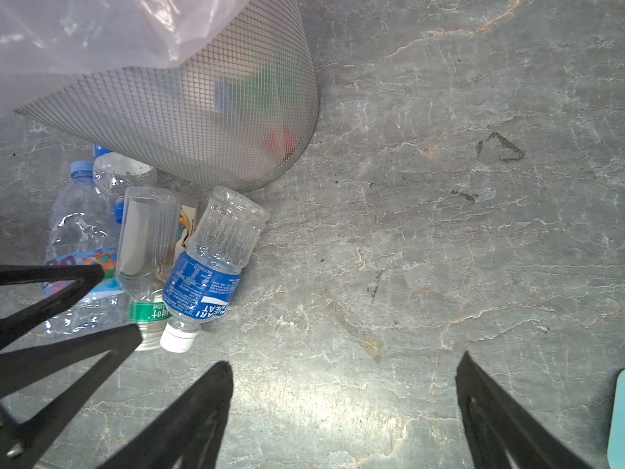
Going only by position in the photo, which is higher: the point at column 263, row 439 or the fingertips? the fingertips
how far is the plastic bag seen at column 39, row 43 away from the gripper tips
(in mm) 151
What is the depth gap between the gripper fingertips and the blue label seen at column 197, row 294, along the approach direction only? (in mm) 139
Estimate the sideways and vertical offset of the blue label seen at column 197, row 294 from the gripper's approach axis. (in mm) left by 139 and down by 82
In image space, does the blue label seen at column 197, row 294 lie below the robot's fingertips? no
